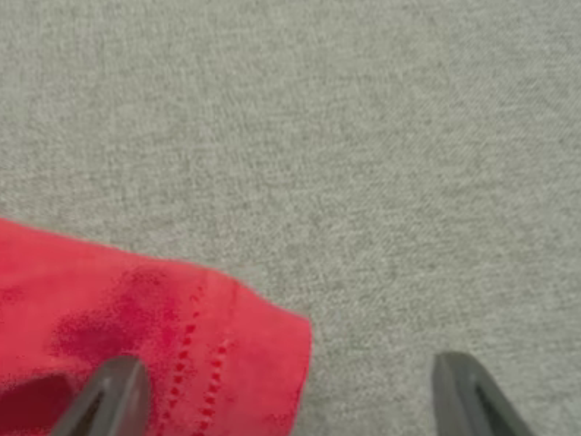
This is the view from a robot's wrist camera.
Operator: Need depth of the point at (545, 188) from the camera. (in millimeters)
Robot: Its depth is about 153 mm.
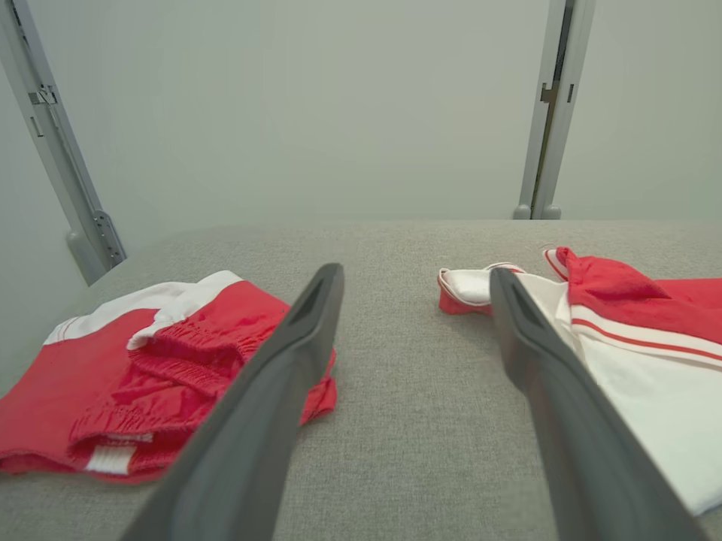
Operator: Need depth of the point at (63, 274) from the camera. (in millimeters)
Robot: Its depth is about 759 mm.
